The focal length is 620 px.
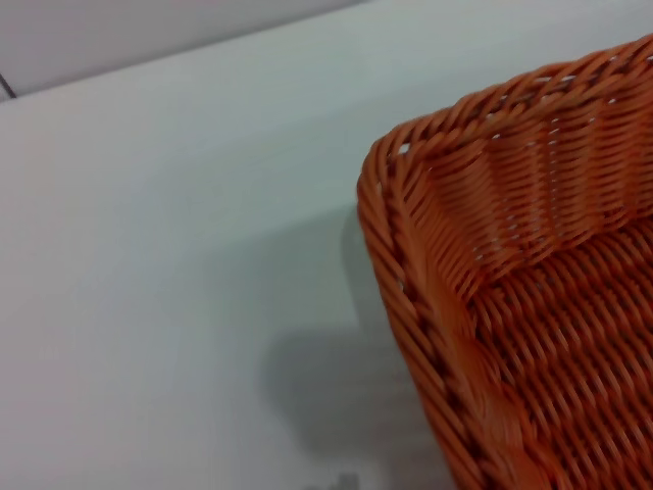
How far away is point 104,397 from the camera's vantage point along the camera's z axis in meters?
0.293

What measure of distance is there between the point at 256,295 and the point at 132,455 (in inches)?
3.60

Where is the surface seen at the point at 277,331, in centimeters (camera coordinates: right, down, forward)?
(-2.1, 4.0, 29.9)

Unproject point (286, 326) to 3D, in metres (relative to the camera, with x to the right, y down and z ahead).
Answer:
(-0.016, 0.038, 0.300)

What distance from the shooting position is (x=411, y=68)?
374 millimetres

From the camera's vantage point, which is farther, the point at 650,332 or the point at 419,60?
the point at 419,60

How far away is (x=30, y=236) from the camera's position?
0.343 metres

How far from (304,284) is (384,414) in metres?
0.075

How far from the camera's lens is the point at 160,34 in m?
0.386

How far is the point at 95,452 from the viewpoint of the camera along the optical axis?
28.1 cm

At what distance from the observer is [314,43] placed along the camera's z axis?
396mm

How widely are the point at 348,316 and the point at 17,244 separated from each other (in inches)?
7.32

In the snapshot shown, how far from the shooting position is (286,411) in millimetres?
280

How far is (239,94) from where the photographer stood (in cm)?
37.9

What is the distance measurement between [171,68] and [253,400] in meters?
0.224
